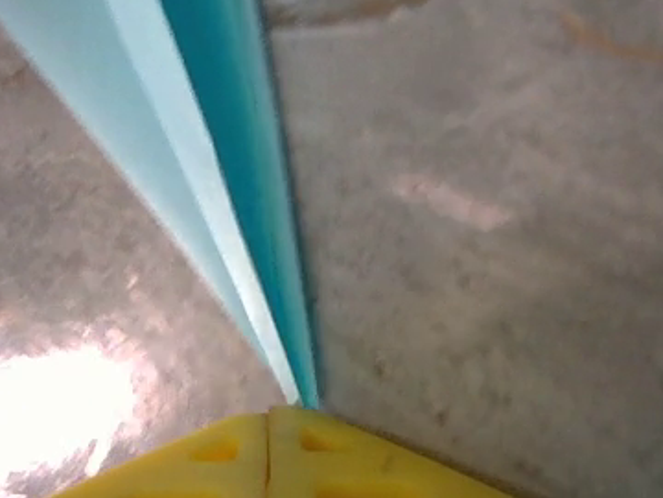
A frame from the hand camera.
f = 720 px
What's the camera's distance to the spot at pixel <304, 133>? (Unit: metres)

0.083 m.

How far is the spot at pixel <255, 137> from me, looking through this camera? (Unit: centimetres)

8.6 cm.

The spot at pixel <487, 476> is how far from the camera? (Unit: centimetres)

8.2 cm.

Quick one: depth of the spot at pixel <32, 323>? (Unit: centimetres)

15.3 cm.

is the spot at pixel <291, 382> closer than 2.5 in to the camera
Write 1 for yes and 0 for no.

0

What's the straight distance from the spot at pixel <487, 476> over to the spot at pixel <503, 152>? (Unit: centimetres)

3.6 cm.

